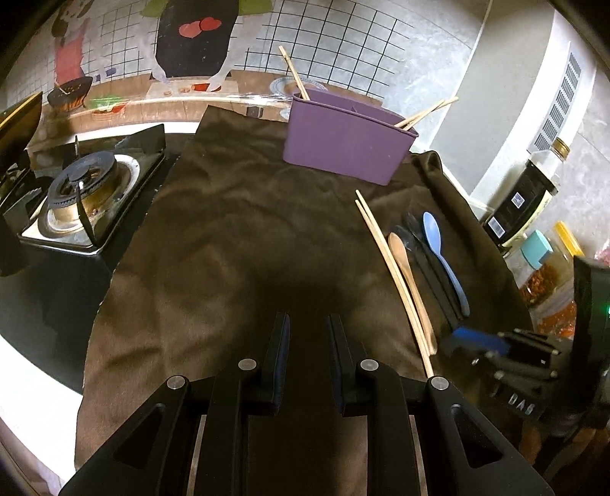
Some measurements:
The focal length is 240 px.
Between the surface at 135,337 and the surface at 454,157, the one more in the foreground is the surface at 135,337.
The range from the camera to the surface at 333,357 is 87 millimeters.
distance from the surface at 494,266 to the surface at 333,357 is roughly 315 millimeters
